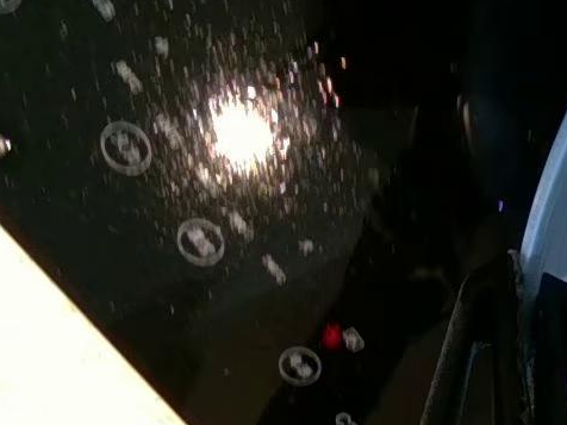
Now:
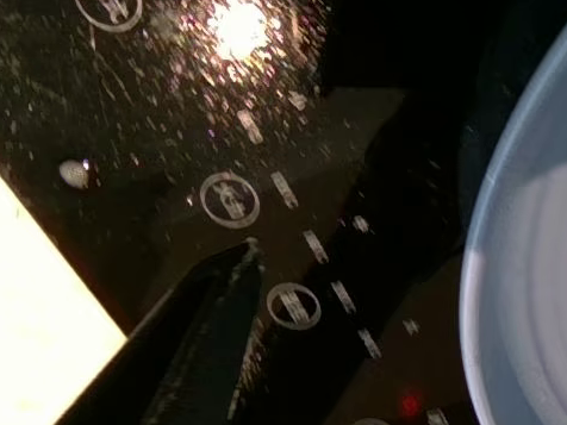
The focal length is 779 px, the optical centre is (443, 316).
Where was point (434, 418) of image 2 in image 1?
[349, 339]
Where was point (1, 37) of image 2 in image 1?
out of view
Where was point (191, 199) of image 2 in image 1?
[93, 152]
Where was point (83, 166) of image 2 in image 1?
[1, 135]
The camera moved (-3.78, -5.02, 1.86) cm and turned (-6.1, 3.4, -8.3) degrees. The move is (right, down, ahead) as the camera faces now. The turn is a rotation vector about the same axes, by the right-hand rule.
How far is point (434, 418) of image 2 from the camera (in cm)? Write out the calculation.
Same point in image 1: (349, 339)
Lens distortion: small
Corrected for the turn = (349, 339) rotated by (6.1, -3.4, 8.3) degrees = (305, 239)
Parallax in y = 239 - 418 = -179 px
Pixels from centre = 239 - 316 = -77 px
Depth = (focal length * move down - pixels from centre * move ahead) / parallax = (779 * (-5.02) - (-77) * 1.86) / (-179) = (-3910.58 - (-143.22)) / (-179) = -3767.36 / (-179) = 21.0 cm
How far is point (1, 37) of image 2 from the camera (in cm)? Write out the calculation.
Same point in image 1: out of view, so can't triangulate
Depth ≈ 14.6 cm
